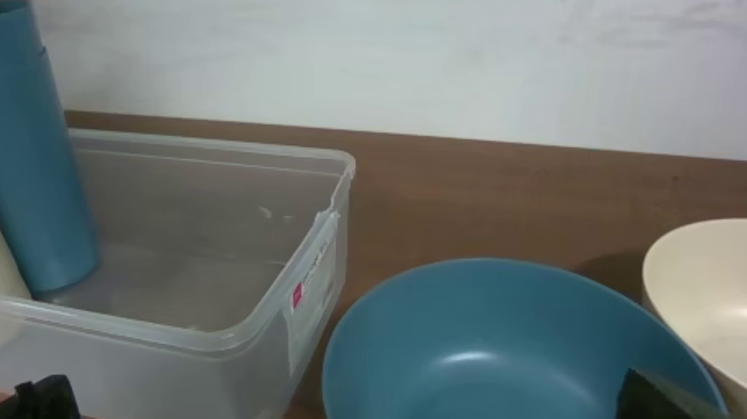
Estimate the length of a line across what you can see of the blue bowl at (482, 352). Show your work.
Real size ≈ 16.5 cm
Opposite edges: (323, 382), (713, 382)
Size in the image = 713 - 323 = 390 px
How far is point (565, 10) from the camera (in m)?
0.519
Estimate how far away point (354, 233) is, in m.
0.462
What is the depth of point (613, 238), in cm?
43.4
